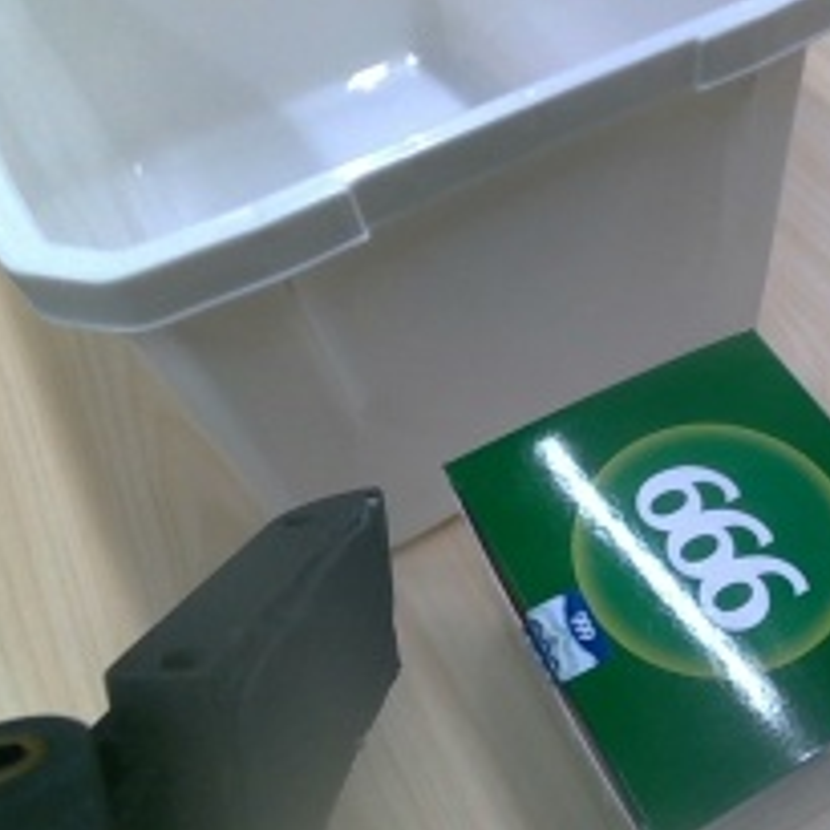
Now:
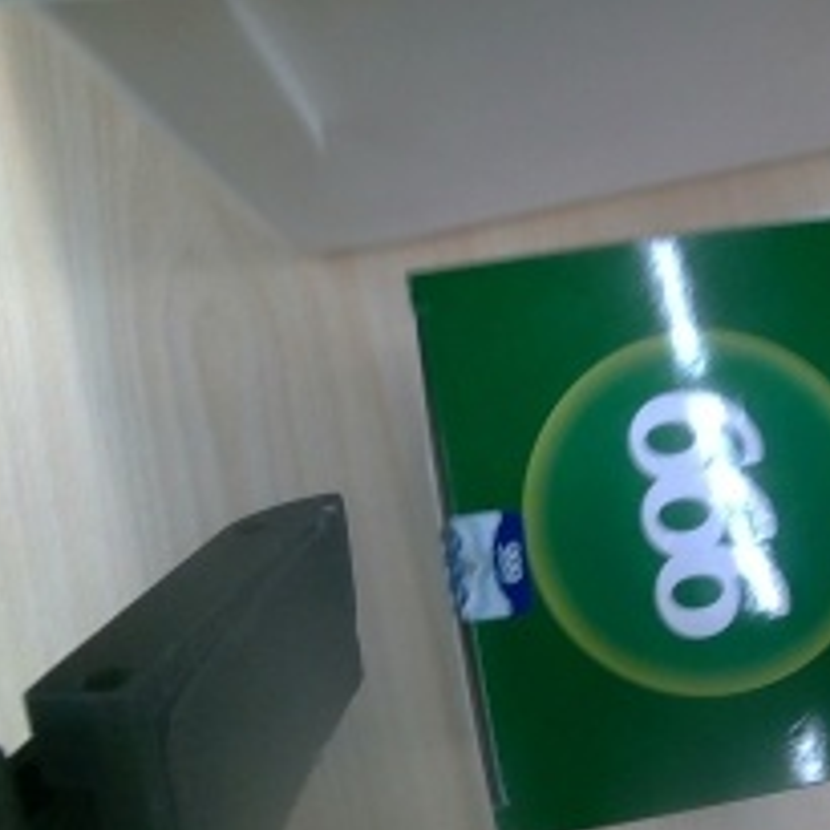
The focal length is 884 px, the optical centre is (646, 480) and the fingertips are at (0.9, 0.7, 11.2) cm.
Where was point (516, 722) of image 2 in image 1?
[628, 746]
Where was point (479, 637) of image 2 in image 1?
[578, 690]
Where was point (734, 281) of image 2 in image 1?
[673, 393]
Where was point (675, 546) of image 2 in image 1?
[703, 571]
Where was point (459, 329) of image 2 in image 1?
[490, 485]
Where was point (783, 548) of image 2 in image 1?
[783, 546]
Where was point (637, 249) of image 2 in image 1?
[597, 397]
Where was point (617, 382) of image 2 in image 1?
[617, 478]
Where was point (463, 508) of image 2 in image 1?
[533, 601]
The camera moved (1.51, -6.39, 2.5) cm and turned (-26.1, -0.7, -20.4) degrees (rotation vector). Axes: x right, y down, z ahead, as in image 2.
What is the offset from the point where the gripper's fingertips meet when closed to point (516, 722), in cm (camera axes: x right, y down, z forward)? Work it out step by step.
Same point in image 1: (628, 746)
Lens distortion: small
Corrected for the turn = (628, 746) rotated by (26.1, 0.7, 20.4) degrees = (621, 322)
Parallax in y = 322 - 722 = -400 px
Pixels from centre = 322 - 480 = -158 px
Depth = (focal length * move down - pixels from centre * move ahead) / parallax = (884 * (-6.39) - (-158) * 2.5) / (-400) = (-5648.76 - (-395)) / (-400) = -5253.76 / (-400) = 13.1 cm
Right of the camera = (x - centre x) * depth / focal length = (516 - 646) * 13.1 / 884 = -1.9 cm
Down from the camera = (y - centre y) * depth / focal length = (722 - 480) * 13.1 / 884 = 3.6 cm
Offset = (right, down, depth) - fingertips = (-1.9, 3.6, 13.1) - (0.9, 0.7, 11.2) = (-2.8, 2.9, 1.9) cm
Is that point where the fingertips would close? no
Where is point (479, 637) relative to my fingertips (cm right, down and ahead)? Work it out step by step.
Same point in image 1: (578, 690)
Lens distortion: small
Corrected for the turn = (578, 690) rotated by (26.1, 0.7, 20.4) degrees = (592, 253)
Parallax in y = 253 - 637 = -384 px
Pixels from centre = 253 - 480 = -227 px
Depth = (focal length * move down - pixels from centre * move ahead) / parallax = (884 * (-6.39) - (-227) * 2.5) / (-384) = (-5648.76 - (-567.5)) / (-384) = -5081.26 / (-384) = 13.2 cm
Right of the camera = (x - centre x) * depth / focal length = (479 - 646) * 13.2 / 884 = -2.5 cm
Down from the camera = (y - centre y) * depth / focal length = (637 - 480) * 13.2 / 884 = 2.3 cm
Offset = (right, down, depth) - fingertips = (-2.5, 2.3, 13.2) - (0.9, 0.7, 11.2) = (-3.4, 1.6, 2.0) cm
Is that point where the fingertips would close? no
